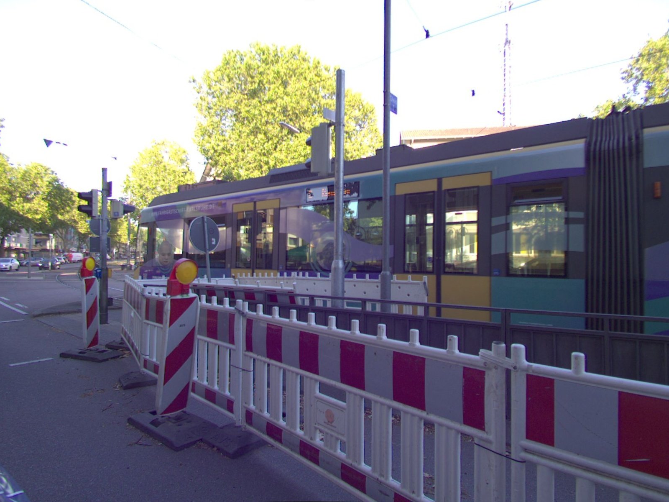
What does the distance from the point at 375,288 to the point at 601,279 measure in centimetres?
278

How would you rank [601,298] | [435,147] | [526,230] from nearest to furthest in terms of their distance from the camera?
1. [601,298]
2. [526,230]
3. [435,147]

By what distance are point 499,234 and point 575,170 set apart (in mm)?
1181

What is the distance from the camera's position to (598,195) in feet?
17.5

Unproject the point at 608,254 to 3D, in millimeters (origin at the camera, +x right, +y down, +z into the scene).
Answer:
(3250, 43, 5147)

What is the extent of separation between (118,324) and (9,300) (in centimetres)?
834

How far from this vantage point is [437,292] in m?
6.40

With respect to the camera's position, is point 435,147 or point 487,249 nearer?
point 487,249

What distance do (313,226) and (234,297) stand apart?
2697 mm

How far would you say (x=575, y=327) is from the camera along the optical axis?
17.7ft

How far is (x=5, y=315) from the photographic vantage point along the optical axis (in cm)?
1032

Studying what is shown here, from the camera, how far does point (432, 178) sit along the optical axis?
6.51 metres

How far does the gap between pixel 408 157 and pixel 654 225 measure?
341 centimetres

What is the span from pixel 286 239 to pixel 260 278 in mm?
1040

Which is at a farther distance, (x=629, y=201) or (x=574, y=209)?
(x=574, y=209)

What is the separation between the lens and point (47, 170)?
67.9 meters

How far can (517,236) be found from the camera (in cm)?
574

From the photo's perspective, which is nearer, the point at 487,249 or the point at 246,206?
the point at 487,249

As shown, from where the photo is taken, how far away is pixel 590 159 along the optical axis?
5.39 metres

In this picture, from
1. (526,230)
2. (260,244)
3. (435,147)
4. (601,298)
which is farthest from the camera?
(260,244)

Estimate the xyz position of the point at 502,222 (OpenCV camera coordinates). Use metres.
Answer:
(2.28, -0.37, 5.84)

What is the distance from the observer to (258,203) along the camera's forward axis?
352 inches

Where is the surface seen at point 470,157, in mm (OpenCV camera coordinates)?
(1965, -1314, 6172)
